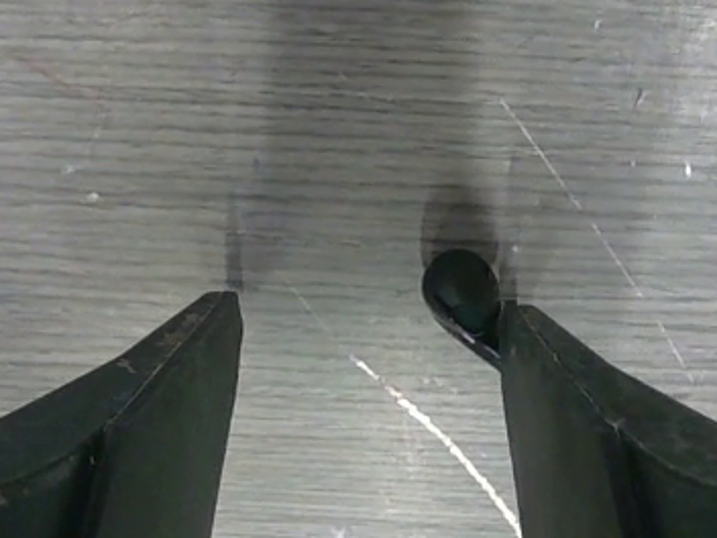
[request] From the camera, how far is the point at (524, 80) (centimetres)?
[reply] ~12.7 cm
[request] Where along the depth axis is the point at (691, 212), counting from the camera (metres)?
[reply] ~0.140 m
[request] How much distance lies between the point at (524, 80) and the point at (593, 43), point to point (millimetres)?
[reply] ~12 mm
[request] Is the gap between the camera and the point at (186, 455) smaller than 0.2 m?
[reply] Yes
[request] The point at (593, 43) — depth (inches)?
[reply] ~4.8 in
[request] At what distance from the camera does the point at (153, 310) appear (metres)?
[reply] ~0.158 m
